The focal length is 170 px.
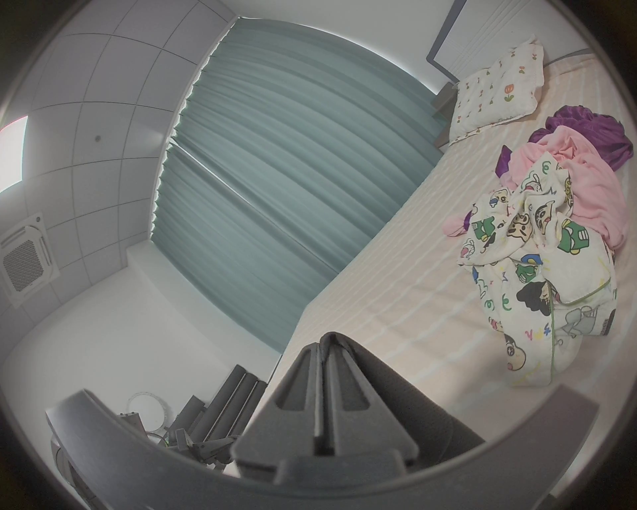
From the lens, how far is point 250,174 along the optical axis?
4.695 ft

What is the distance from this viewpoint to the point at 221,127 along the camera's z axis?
1.30 meters

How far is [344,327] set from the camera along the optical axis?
0.58m

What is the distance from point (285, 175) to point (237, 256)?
3.351 feet

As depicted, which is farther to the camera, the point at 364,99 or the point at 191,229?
the point at 191,229

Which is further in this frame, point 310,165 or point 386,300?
point 310,165

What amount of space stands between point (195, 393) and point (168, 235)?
83.11 inches

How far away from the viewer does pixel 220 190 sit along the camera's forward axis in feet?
5.08

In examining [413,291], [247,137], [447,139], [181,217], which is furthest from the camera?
[181,217]

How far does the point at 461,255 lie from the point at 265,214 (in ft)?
5.02

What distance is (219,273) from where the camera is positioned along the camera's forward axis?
6.463 feet

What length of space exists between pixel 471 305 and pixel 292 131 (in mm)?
1562

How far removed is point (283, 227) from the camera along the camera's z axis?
155.2 centimetres

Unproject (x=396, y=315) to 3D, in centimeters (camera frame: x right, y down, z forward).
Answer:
(19.4, 14.8, 39.0)

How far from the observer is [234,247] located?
1.77 m

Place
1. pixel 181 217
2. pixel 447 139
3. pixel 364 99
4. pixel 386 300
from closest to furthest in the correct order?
pixel 386 300
pixel 447 139
pixel 364 99
pixel 181 217

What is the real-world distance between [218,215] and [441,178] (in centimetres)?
192.7

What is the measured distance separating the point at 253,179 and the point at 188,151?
0.97 meters

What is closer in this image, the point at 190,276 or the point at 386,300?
the point at 386,300

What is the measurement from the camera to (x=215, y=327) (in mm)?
2001

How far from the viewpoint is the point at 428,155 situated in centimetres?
107.9

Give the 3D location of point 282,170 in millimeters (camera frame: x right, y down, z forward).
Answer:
(-301, -724, 1362)

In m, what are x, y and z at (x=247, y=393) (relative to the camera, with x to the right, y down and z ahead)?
(-0.855, 1.658, 1.643)
